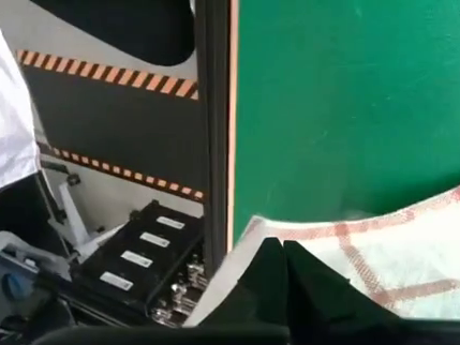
hmm, the dark frame rail @ x=213, y=129... left of my hand or right? -> left
What distance along the pointing axis separates the jaws from the dark frame rail @ x=213, y=129 (inches)? Round it. -> 5 inches
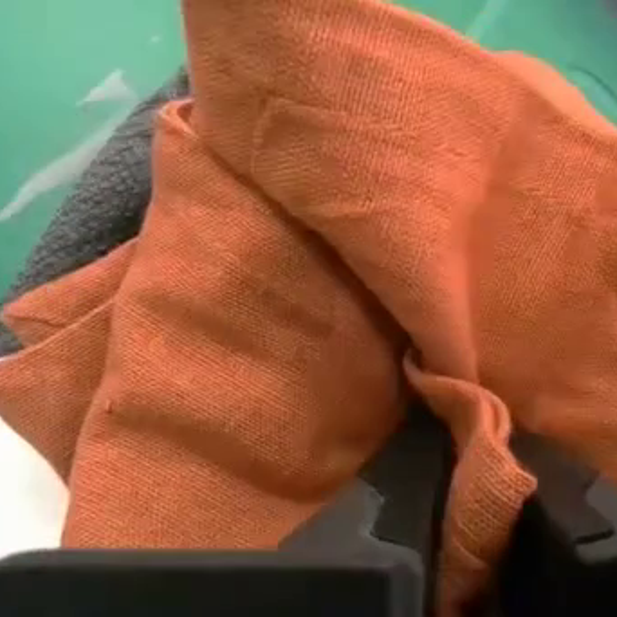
hmm, the rust-orange towel @ x=574, y=271... left of my hand or right? -> right
